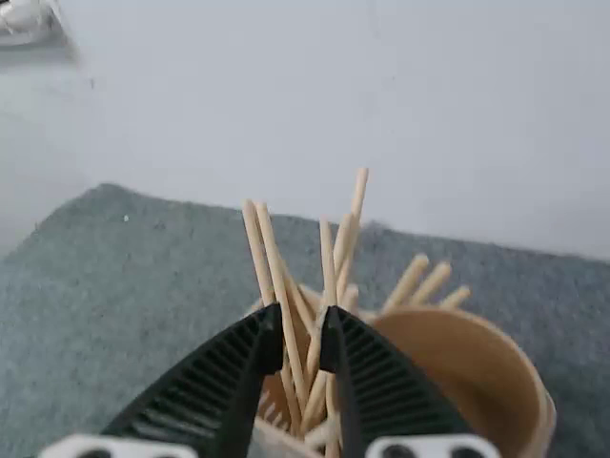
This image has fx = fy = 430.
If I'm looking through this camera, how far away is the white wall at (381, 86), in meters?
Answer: 0.376 meters
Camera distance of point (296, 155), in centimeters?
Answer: 47.3 centimeters
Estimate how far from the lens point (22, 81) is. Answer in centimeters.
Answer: 55.6 centimeters
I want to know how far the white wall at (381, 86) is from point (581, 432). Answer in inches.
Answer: 12.1 inches
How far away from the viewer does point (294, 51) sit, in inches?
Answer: 15.2 inches
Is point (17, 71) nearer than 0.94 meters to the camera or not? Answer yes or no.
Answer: yes
